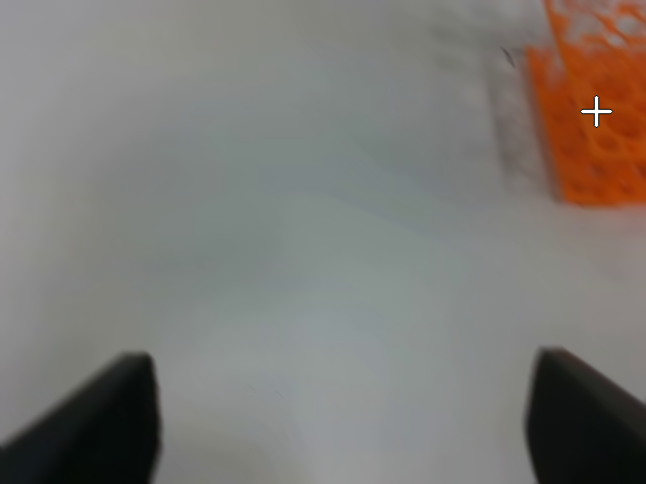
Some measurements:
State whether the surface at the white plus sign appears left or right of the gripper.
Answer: right
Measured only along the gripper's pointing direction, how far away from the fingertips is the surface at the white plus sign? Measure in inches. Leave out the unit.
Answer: 12.7
